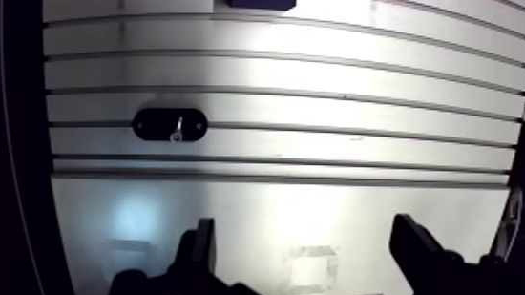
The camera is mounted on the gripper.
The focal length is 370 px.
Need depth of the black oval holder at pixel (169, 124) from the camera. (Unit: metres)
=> 0.490
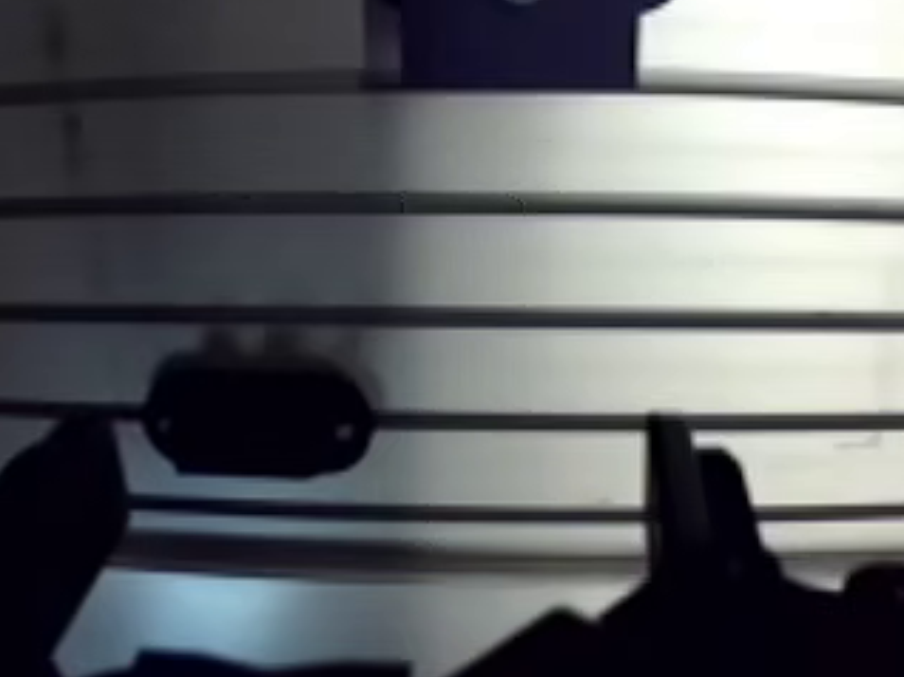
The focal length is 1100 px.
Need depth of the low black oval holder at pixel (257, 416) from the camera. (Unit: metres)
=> 0.454
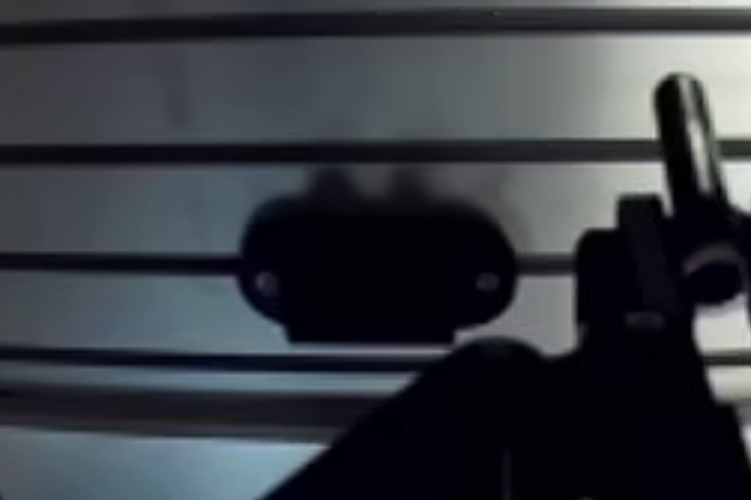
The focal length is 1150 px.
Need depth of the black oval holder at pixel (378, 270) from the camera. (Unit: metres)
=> 0.415
